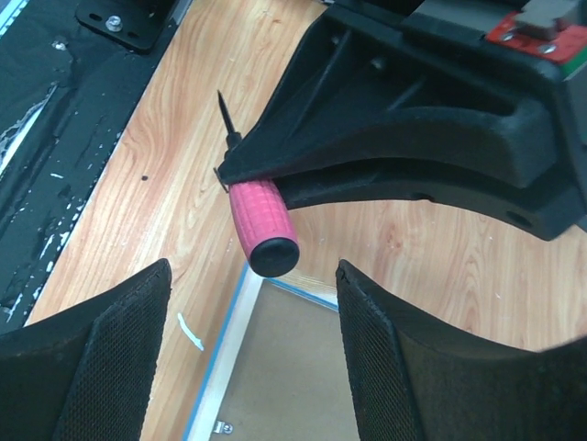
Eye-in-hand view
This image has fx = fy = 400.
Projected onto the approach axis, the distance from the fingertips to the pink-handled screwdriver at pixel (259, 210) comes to 1.6 cm.
